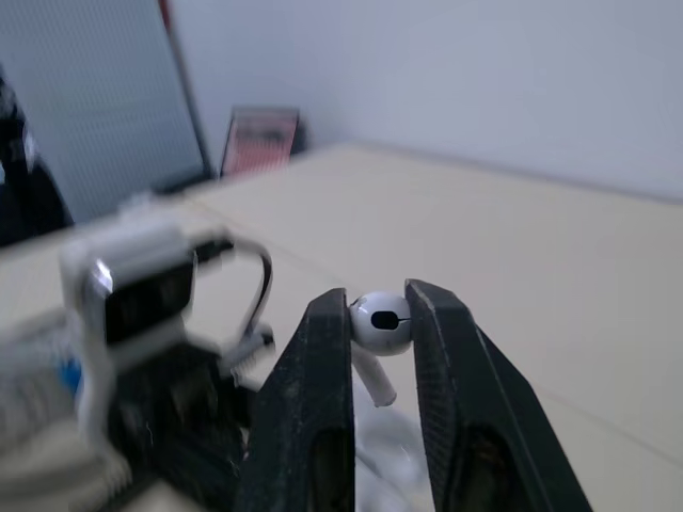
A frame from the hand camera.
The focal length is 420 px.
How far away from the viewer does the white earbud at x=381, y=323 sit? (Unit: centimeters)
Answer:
approx. 9.4 cm
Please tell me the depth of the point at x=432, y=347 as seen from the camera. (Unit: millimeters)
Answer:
approx. 75 mm
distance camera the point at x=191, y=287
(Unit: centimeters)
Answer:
approx. 18.8 cm
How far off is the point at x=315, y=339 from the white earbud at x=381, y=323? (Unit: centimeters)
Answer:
approx. 2.5 cm
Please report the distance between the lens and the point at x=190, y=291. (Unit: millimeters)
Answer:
approx. 188 mm
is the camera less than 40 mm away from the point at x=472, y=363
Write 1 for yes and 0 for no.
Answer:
0
